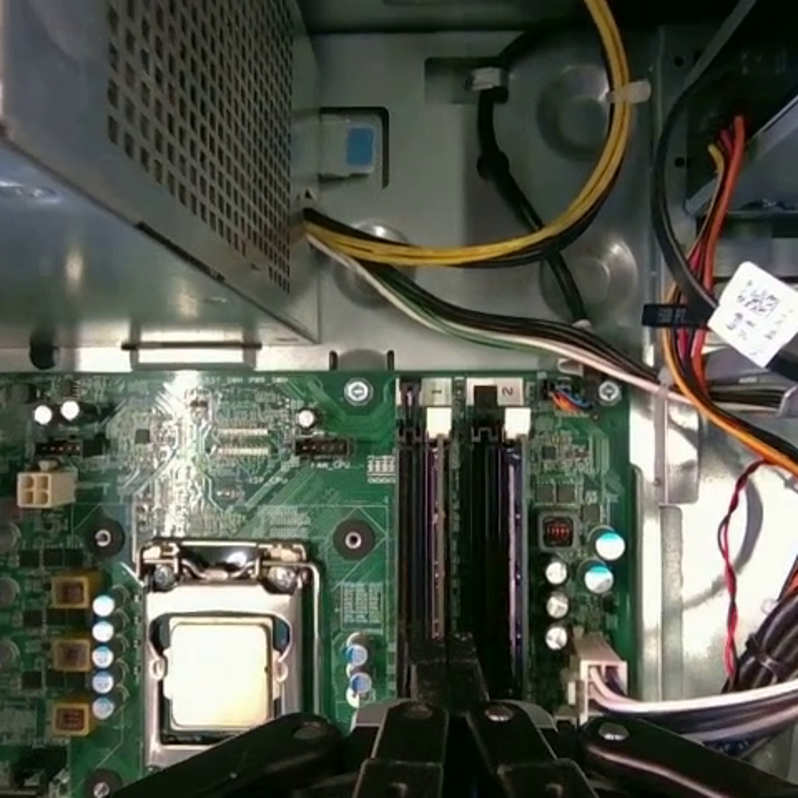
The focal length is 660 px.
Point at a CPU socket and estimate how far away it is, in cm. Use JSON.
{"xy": [233, 655], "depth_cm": 18.7}
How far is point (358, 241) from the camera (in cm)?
17.6
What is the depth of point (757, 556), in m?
0.202
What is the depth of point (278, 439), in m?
0.194
